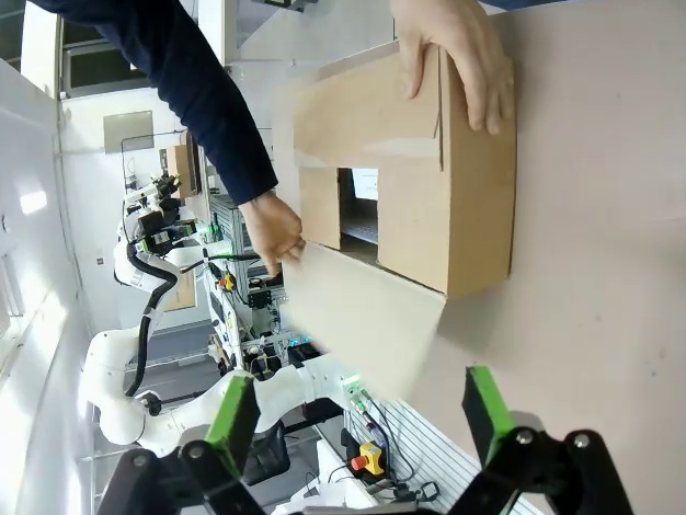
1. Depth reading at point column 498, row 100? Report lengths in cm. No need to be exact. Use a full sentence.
Point column 498, row 100 appears at a camera distance of 34 cm.
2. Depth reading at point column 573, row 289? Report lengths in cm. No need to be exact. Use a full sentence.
Point column 573, row 289 appears at a camera distance of 37 cm.
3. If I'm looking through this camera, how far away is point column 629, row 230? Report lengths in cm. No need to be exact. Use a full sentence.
Point column 629, row 230 sits 30 cm from the camera.
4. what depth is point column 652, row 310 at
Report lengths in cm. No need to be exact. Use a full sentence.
Measured from the camera, point column 652, row 310 is 29 cm away.
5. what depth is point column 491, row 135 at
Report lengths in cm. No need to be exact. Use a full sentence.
The camera depth at point column 491, row 135 is 37 cm.
